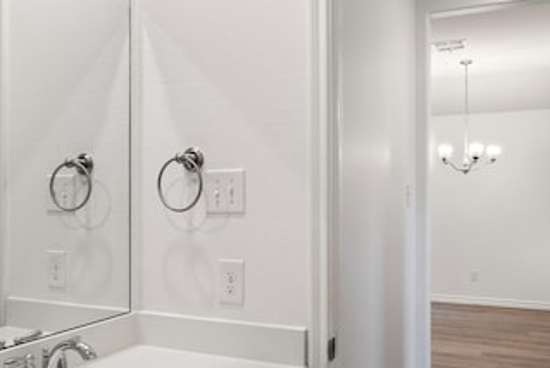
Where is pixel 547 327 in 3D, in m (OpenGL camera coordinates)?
(2.71, -1.43, -5.53)

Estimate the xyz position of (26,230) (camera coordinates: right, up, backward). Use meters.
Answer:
(-0.63, -0.12, -1.35)

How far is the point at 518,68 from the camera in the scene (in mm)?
5242

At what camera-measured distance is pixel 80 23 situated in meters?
1.48

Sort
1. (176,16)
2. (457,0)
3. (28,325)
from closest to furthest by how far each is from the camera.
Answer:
(28,325), (176,16), (457,0)

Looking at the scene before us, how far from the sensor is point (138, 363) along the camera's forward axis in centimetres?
142

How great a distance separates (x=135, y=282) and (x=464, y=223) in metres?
5.98

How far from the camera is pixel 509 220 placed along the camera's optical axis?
21.8 feet

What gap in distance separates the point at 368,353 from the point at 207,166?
1132 millimetres

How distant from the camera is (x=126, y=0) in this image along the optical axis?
161 centimetres

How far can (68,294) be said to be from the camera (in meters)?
1.42

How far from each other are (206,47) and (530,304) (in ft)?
20.2

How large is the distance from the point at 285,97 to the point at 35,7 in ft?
2.20

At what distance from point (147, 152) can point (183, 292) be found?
1.40 ft

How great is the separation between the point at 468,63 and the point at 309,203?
4.15 meters

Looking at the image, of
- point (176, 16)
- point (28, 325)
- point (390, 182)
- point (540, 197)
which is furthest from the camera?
point (540, 197)

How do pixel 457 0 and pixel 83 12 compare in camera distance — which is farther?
pixel 457 0

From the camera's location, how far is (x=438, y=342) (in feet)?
16.1

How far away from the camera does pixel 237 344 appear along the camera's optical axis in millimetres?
1466

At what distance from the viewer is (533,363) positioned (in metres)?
4.27

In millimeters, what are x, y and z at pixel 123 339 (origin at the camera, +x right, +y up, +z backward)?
(-438, -447, -1532)

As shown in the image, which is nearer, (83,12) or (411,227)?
(83,12)

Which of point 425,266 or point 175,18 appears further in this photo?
point 425,266
